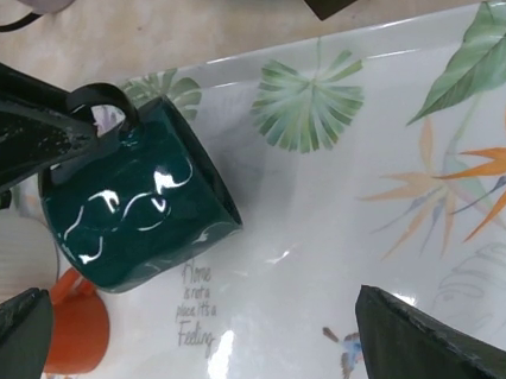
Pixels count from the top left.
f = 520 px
**Question:** Would panning the wrist camera slightly right bring the green mug nearer the image centre?
Options: no | yes
**Answer:** no

**Question:** To slide the green mug toward the centre of the photo, which side of it should I push, left or right?
Options: right | left
**Answer:** left

